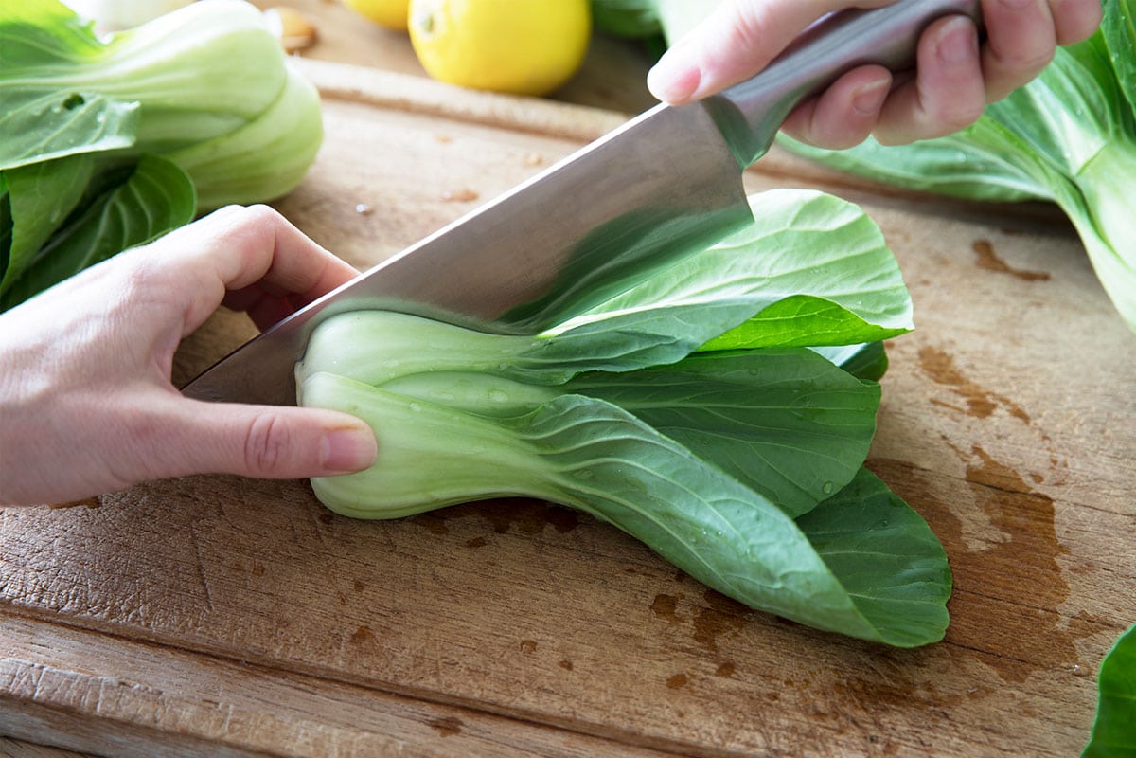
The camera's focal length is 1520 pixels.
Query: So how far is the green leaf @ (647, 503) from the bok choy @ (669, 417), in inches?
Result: 1.4
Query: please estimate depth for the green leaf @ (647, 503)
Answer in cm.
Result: 43.0
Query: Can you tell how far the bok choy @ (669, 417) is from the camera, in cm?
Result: 45.5
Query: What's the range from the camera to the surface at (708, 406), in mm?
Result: 450
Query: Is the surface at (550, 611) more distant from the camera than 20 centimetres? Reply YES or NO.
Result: YES
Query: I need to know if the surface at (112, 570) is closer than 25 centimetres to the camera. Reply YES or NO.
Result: NO
